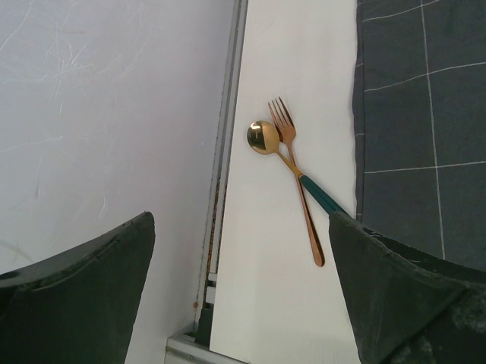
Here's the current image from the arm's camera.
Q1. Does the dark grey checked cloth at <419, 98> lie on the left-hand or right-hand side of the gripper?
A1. Right

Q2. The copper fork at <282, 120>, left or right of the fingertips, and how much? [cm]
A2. Right 5 cm

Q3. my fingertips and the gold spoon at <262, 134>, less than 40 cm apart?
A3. Yes

